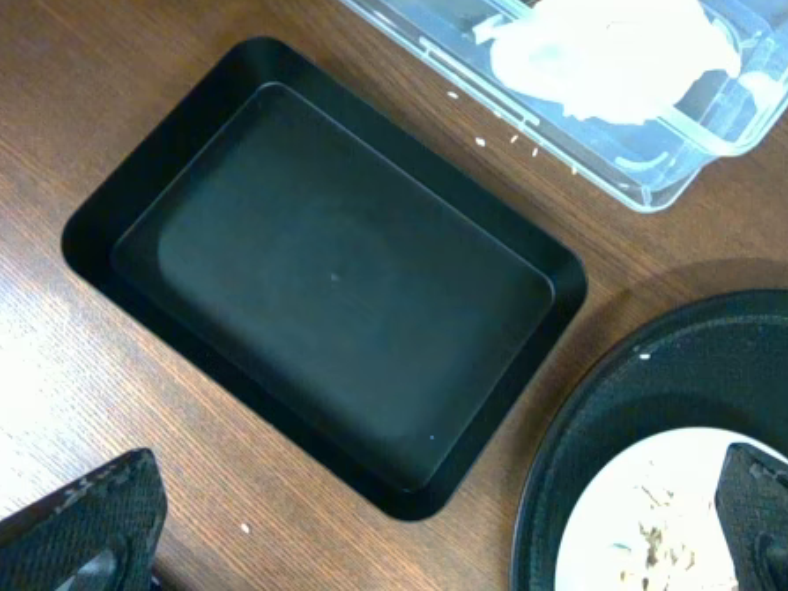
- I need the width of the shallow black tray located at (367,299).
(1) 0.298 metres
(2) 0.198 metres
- (2) 0.198 metres
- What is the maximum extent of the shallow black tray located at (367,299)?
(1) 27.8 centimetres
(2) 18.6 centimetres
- (1) 27.8 centimetres
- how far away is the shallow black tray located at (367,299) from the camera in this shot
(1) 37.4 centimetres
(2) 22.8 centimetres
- (1) 37.4 centimetres
